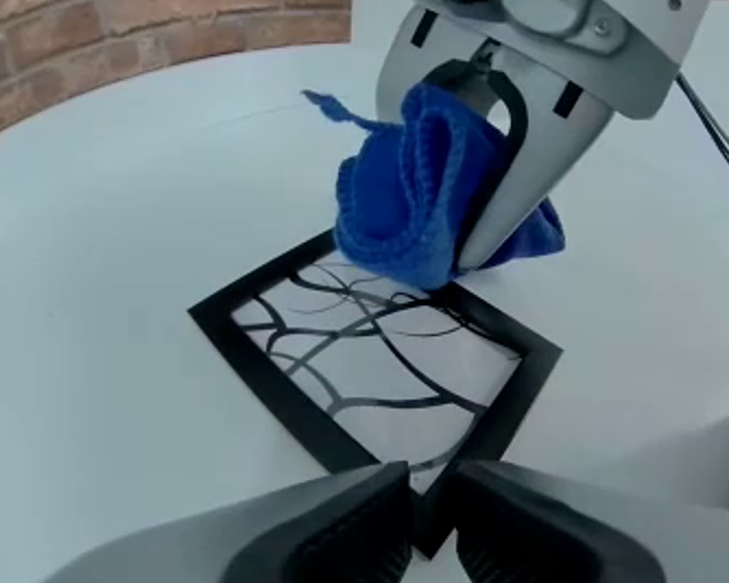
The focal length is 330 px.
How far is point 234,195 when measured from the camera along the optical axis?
26.1 centimetres

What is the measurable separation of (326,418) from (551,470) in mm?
95

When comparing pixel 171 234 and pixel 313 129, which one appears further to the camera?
pixel 313 129

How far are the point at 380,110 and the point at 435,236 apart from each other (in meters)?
0.08

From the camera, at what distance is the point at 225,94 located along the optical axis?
1.241ft

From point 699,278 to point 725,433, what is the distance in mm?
148

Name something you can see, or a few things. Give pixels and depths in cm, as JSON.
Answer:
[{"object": "blue cloth", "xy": [413, 184], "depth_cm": 11.2}]

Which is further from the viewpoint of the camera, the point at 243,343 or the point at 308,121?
the point at 308,121

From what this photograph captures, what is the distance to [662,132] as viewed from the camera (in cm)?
36.8

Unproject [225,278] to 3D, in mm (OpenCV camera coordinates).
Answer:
(-81, -8, 192)

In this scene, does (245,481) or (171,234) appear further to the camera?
(171,234)

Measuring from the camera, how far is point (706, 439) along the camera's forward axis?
10.3 cm

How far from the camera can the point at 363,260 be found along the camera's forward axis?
0.12 m

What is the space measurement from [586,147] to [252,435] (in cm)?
17.1

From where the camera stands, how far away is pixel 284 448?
0.404ft

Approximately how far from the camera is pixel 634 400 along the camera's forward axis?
12.5 cm

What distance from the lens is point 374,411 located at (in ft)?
0.43

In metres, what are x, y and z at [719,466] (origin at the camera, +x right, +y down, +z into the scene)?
(0.171, 0.088, 0.093)
